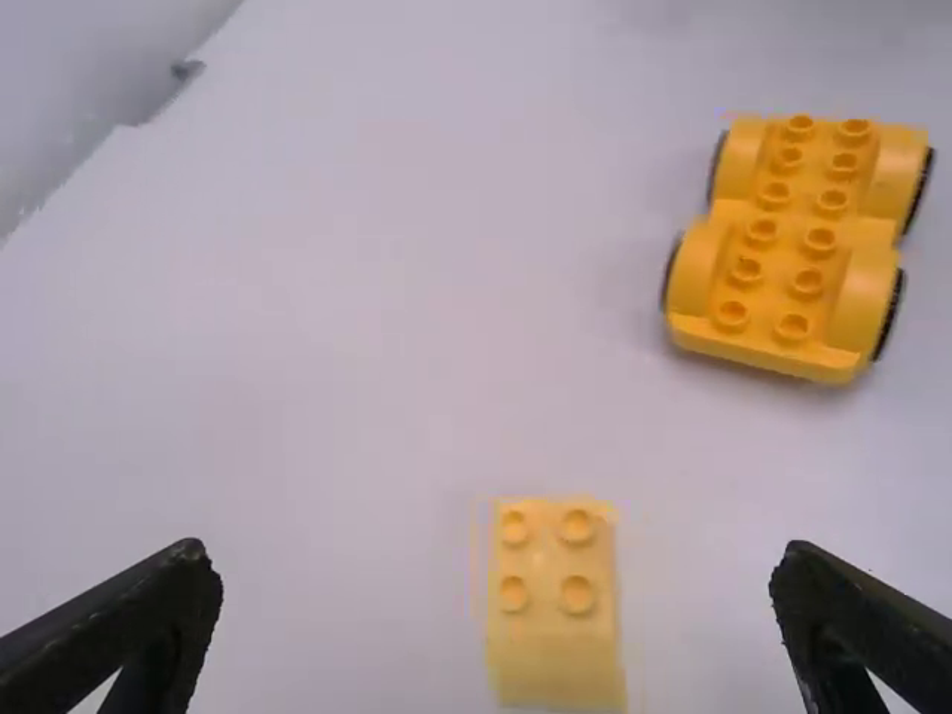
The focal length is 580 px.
<question>What is the depth gap between the gripper fingertips and the small yellow block at pixel column 554, row 606, along the approach direction only?
(A) 6 mm (B) 3 mm (C) 12 mm (D) 22 mm</question>
<answer>(D)</answer>
<question>Is the small yellow block at pixel column 554, row 606 on the gripper's line, within 20 mm?
(A) Yes (B) No</question>
<answer>(B)</answer>
